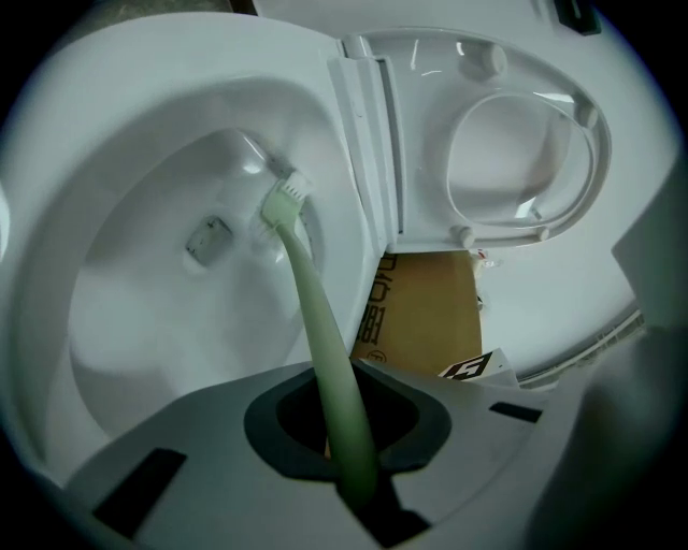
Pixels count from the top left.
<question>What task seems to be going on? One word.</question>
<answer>Cleaning</answer>
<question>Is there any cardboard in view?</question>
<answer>Yes, a brown piece.</answer>
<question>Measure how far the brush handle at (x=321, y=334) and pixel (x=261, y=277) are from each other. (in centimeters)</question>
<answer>26.0 cm</answer>
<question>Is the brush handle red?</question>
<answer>No, it's pale green.</answer>
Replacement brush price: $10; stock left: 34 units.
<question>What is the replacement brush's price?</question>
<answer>$10</answer>
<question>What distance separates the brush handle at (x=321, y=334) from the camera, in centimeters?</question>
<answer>9.6 cm</answer>
